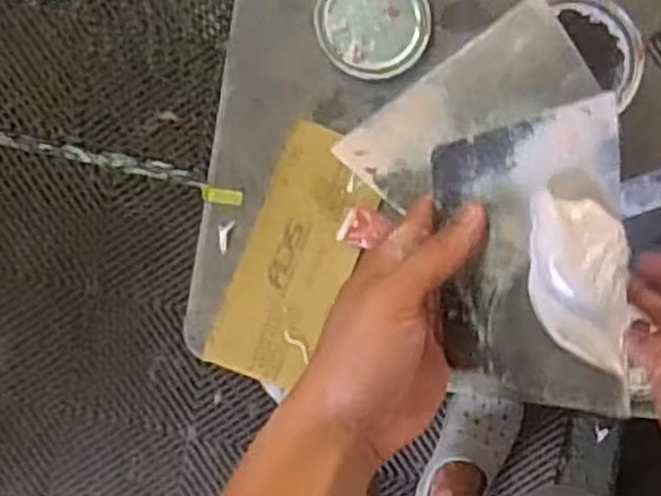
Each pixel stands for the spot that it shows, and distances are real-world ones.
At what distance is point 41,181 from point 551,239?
1229mm

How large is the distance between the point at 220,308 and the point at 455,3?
34.4cm

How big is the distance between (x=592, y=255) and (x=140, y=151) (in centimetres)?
116.1

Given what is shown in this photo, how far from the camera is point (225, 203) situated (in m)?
0.745

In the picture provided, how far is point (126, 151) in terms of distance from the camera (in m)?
1.419

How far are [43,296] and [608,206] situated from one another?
1242 mm

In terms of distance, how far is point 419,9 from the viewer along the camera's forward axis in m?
0.718

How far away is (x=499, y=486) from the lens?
1.287 m

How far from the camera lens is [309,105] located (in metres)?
0.737

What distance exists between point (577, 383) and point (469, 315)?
66 millimetres

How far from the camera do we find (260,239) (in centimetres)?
73.8

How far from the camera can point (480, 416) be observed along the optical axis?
50.71 inches

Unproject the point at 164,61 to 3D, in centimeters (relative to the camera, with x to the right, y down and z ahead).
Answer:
(-26.0, -30.4, 141.5)

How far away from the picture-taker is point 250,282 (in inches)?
29.17

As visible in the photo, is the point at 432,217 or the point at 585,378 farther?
the point at 432,217

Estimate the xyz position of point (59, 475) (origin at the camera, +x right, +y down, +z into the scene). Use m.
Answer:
(-0.438, 0.381, 1.449)

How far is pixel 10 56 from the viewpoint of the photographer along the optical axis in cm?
144.7

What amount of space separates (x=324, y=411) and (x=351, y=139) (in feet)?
0.506

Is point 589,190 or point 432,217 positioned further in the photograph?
point 432,217

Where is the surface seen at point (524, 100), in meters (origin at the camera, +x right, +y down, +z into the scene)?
(0.108, -0.081, 0.436)
